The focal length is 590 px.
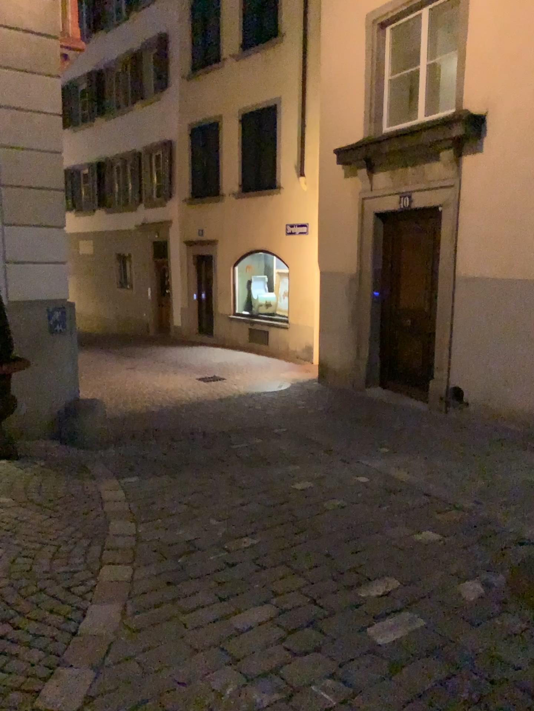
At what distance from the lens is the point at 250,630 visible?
7.83 ft

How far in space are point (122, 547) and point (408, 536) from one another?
5.20 ft

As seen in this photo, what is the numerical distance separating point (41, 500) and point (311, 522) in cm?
172

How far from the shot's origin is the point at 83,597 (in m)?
2.62

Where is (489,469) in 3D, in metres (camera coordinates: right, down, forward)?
(1.71, 0.93, 4.53)

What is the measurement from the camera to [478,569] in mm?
2928

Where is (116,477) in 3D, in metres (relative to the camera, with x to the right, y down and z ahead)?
(-1.10, 0.96, 4.37)

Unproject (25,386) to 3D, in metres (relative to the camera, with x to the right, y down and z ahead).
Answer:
(-1.95, 0.31, 4.78)

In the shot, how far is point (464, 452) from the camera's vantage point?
4.95 meters

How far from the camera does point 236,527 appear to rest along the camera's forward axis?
137 inches

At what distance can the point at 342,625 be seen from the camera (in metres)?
2.42

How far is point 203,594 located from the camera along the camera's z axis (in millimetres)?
2686

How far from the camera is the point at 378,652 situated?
2232 millimetres

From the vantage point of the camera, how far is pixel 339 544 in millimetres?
3219

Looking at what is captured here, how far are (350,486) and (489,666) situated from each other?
6.76 ft

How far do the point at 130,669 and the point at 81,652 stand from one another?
0.74ft
